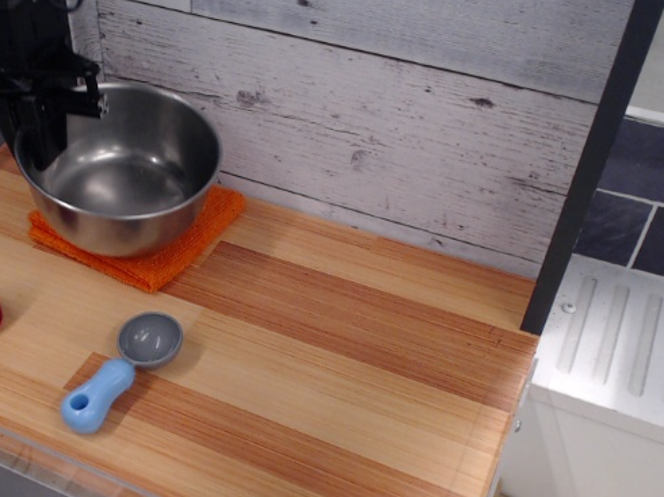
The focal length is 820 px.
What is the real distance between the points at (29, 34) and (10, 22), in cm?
1.4
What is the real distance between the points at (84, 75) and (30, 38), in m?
0.036
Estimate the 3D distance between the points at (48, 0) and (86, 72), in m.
0.050
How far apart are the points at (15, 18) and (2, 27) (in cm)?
1.1
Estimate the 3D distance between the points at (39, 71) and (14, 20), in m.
0.029
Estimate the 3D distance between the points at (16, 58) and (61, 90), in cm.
3.1
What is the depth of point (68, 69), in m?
0.449
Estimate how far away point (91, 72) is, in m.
0.446
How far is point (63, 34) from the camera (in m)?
0.476
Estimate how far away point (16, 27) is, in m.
0.436
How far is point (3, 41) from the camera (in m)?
0.444
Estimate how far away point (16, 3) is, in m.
0.431
